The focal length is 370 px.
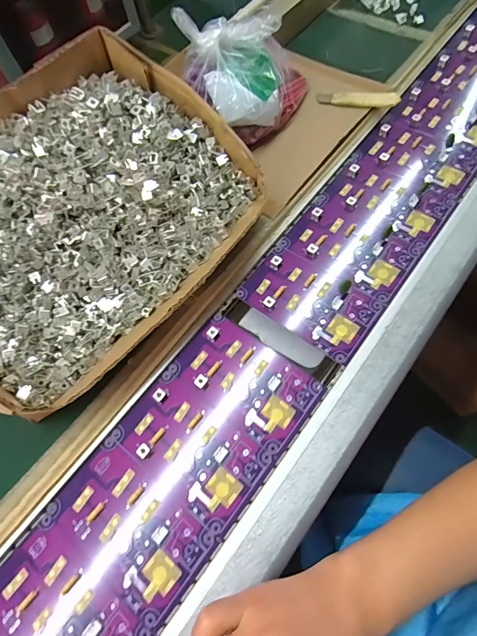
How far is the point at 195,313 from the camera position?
407 millimetres

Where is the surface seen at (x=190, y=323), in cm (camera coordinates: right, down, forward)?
(-5.2, 0.6, 40.5)

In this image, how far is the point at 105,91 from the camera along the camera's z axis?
16.05 inches

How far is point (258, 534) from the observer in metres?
0.310

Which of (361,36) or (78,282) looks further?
(361,36)

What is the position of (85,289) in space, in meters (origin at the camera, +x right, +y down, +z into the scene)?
(-0.158, -0.030, 0.386)

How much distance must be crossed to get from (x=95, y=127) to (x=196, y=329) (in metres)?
0.237

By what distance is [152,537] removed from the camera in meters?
0.327

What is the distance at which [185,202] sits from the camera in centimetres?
40.5

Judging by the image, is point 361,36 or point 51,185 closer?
point 51,185

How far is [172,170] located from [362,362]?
28.2 cm

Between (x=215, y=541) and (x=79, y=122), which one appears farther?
(x=79, y=122)

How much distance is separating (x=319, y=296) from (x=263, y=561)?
0.837 feet

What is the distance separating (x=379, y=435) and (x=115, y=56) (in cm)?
129.8

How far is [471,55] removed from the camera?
56.8 centimetres

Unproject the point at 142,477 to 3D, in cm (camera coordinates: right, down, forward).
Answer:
(-9.0, 14.9, 34.9)

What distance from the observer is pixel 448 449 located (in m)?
0.522

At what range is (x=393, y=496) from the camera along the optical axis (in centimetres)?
47.4

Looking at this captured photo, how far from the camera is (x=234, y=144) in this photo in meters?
0.406

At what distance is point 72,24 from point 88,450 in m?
2.032

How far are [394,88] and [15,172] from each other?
49.7 cm

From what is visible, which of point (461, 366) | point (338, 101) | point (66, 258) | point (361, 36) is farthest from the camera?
point (461, 366)

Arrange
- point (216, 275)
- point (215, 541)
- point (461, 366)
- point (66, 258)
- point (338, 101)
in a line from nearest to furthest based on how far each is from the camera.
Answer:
1. point (215, 541)
2. point (66, 258)
3. point (216, 275)
4. point (338, 101)
5. point (461, 366)
